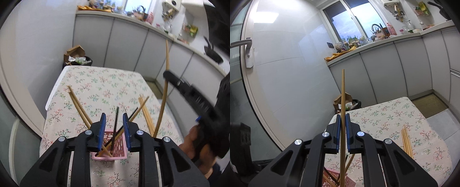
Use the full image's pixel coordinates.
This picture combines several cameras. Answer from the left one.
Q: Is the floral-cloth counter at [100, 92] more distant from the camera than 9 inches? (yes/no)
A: Yes
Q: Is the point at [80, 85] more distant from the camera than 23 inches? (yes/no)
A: No
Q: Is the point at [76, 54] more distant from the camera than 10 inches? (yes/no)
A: Yes
